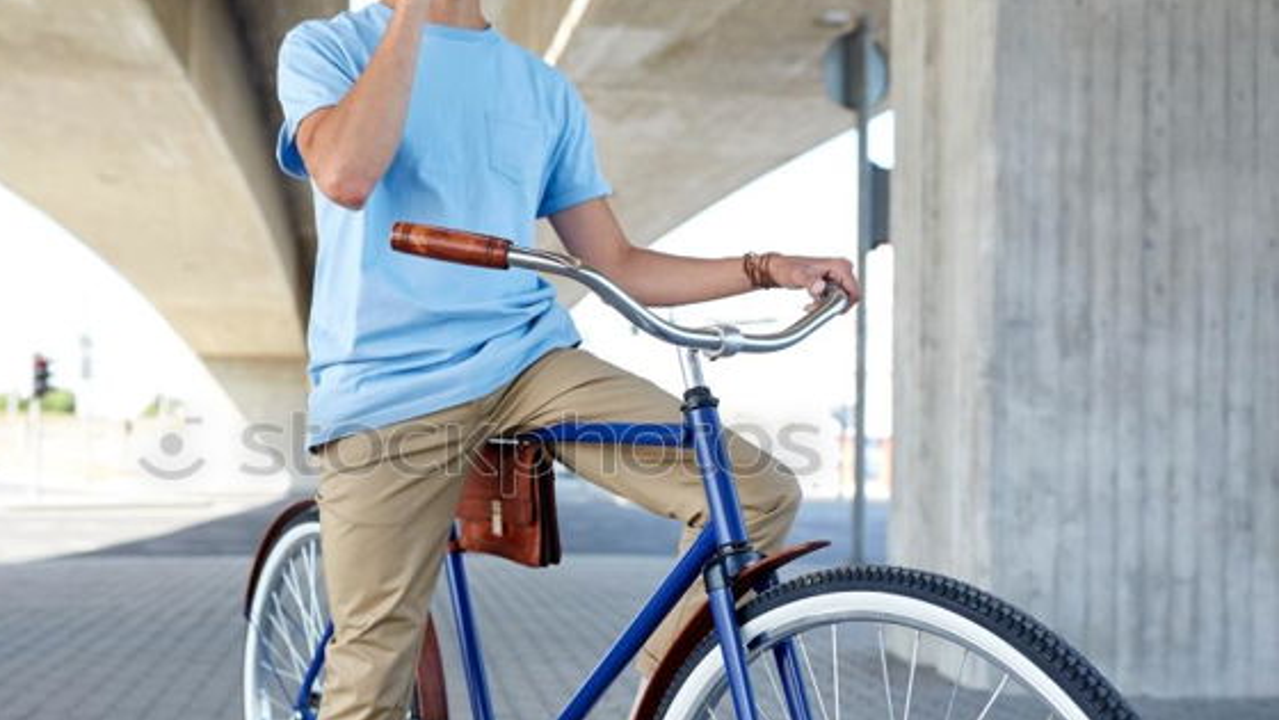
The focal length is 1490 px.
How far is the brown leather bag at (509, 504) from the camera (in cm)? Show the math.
Edges: (513, 439), (514, 563)
True size: about 18.9 cm
Apparent size = sqrt((514 - 513)^2 + (563 - 439)^2) = 124 px
Distance = focal length * true size / apparent size = 1490 * 18.9 / 124 = 227.1 cm
